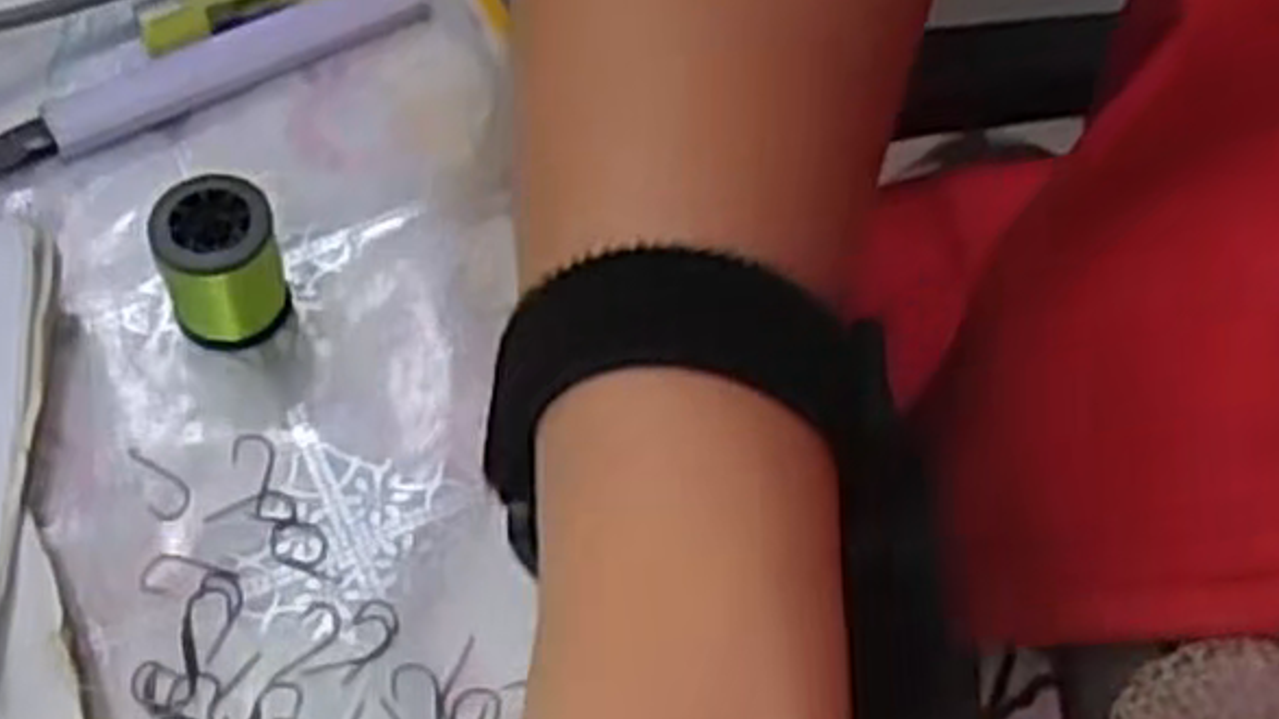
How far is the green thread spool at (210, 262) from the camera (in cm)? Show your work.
Opposite edges: (197, 175), (238, 351)
Actual size ≈ 4.1 cm
Size in pixels = √((238 − 197)² + (351 − 175)²) = 181 px
Focal length ≈ 1520 px
Distance from the camera = focal length × actual size / size in pixels = 1520 × 4.1 / 181 = 34.4 cm
